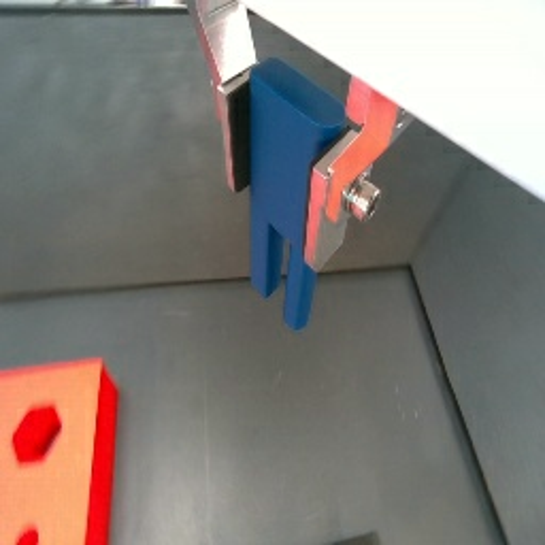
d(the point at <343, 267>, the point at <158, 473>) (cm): 25
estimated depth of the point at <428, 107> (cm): 7
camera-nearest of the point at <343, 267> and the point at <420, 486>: point at <420, 486>
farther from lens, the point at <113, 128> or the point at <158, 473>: point at <113, 128>
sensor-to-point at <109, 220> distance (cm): 35
